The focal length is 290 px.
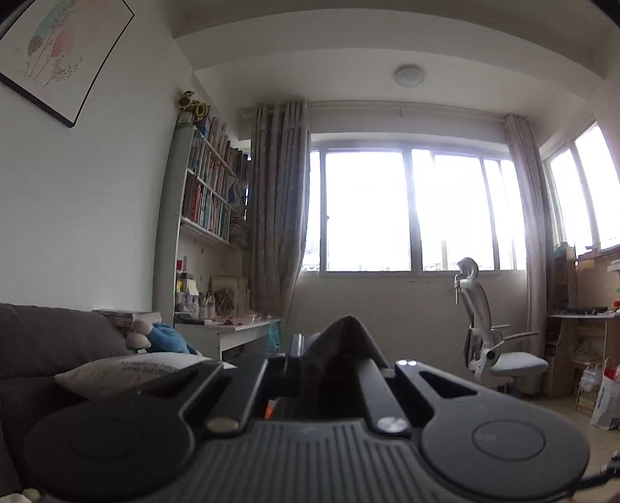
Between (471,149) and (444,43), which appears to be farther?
(471,149)

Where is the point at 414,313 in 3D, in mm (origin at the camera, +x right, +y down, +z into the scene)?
(867, 337, 2217)

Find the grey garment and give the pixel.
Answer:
(345, 341)

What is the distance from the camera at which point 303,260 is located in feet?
7.802

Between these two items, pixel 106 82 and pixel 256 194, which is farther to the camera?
pixel 256 194

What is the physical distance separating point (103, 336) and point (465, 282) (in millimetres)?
1805

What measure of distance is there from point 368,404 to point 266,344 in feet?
6.109

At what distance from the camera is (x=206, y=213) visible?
1.641 m

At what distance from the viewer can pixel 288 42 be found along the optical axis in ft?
4.777

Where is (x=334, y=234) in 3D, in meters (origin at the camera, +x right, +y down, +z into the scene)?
(0.229, -0.316, 2.404)

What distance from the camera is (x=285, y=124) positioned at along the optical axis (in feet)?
7.732

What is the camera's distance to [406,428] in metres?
0.061

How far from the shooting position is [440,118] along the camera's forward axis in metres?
2.286

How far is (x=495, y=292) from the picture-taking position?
2.099 meters

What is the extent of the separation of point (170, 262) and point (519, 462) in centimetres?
144.9

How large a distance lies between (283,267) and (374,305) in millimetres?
780

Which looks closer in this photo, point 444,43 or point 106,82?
point 106,82

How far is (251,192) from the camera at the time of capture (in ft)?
7.486
